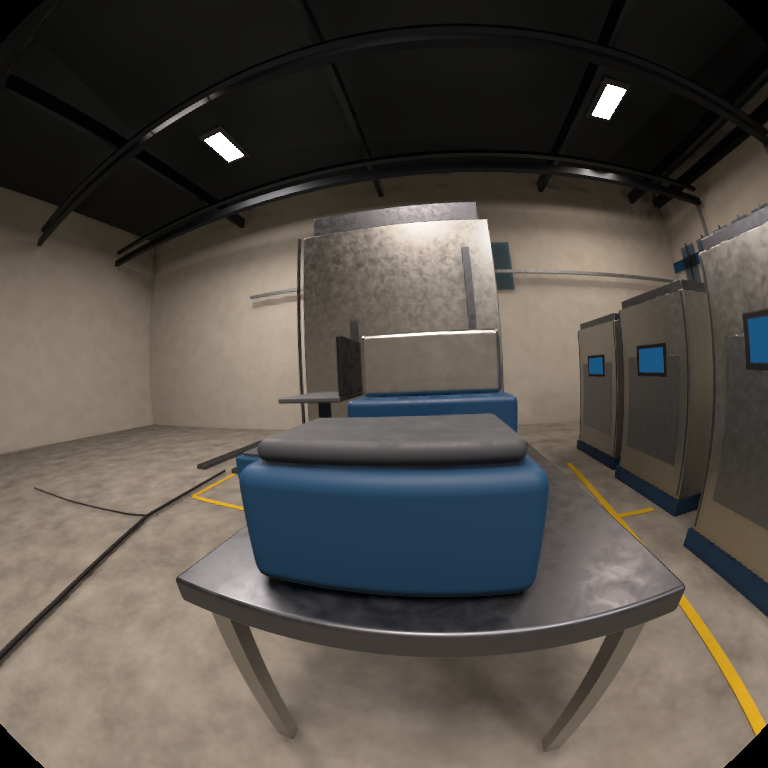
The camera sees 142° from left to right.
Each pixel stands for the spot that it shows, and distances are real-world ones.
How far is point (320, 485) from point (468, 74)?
17.854 ft

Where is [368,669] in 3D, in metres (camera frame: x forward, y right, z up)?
(0.809, -0.058, -1.072)

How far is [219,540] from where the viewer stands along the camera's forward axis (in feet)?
5.756

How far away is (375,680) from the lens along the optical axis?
751 millimetres

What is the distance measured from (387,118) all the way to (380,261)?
3.793 meters

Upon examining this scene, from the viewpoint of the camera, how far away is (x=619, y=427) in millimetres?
2516

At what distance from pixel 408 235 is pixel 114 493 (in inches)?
153.95

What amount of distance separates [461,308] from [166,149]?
6065 millimetres

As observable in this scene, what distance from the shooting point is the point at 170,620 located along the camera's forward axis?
2.951ft

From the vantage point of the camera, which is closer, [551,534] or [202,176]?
[551,534]

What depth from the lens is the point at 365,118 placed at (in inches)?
153.47

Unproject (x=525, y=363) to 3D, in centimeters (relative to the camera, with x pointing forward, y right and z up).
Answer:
(545.7, 269.4, 39.0)

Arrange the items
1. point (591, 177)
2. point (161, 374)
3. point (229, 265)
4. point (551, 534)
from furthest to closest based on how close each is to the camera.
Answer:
1. point (161, 374)
2. point (229, 265)
3. point (591, 177)
4. point (551, 534)

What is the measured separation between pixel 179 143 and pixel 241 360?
16.045 feet

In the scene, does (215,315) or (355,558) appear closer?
(355,558)

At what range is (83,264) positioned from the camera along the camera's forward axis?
180.13 inches

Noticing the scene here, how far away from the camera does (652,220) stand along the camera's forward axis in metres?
4.640

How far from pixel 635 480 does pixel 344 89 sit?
5.652 m

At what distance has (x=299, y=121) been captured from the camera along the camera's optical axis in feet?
12.420

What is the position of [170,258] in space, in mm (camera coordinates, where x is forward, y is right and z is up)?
(6912, -6153, 3617)

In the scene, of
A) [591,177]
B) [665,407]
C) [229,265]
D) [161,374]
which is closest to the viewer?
[665,407]

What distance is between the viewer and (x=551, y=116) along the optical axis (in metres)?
3.371

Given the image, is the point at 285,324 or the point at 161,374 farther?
the point at 161,374
